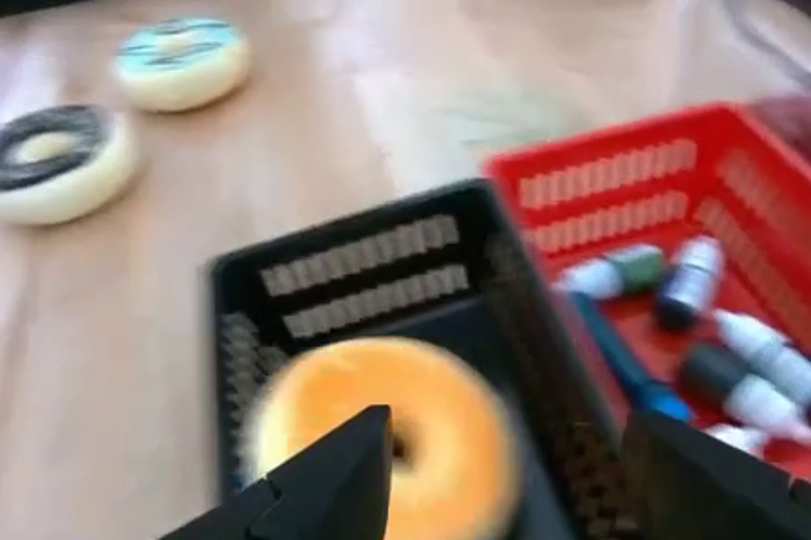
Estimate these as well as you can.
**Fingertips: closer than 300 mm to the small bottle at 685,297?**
Yes

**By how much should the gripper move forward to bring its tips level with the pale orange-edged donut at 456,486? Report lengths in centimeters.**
5.4 cm

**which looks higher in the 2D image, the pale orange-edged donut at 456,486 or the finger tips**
The finger tips

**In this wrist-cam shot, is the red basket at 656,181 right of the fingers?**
Yes

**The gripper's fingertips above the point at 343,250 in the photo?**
No

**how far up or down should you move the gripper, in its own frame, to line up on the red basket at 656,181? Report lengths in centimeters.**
2.6 cm up

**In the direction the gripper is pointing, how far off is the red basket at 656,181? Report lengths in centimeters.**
17.0 cm

